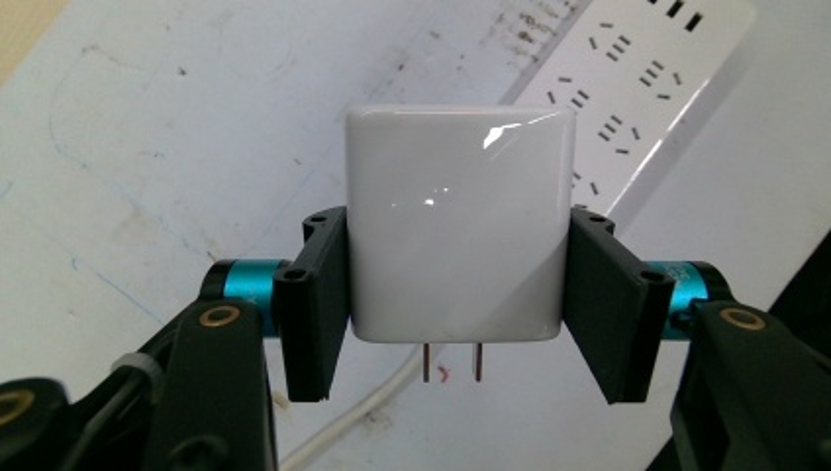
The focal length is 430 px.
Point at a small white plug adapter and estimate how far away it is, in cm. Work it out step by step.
Pixel: (459, 171)
Opposite edges: (460, 106), (460, 342)
Apparent size = 342 - 106 = 236 px
True size: about 5.5 cm
Distance from the camera = focal length * true size / apparent size = 430 * 5.5 / 236 = 10.0 cm
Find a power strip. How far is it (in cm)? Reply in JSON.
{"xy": [634, 63], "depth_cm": 25.7}
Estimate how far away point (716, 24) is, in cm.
25.6
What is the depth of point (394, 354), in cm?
28.3
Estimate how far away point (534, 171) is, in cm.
9.3
